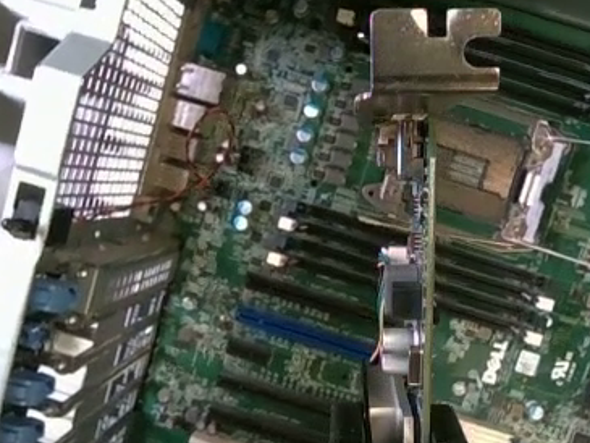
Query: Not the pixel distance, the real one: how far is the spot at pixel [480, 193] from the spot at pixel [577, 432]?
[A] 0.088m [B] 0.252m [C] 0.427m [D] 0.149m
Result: [D] 0.149m
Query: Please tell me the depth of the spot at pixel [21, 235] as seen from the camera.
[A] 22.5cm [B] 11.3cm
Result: [A] 22.5cm
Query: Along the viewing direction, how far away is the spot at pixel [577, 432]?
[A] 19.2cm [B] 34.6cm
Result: [B] 34.6cm
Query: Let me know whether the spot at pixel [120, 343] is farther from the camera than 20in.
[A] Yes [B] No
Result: [B] No
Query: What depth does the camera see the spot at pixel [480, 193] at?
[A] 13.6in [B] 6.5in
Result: [A] 13.6in
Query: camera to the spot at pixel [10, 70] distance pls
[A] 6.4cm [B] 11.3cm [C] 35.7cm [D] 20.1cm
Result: [C] 35.7cm
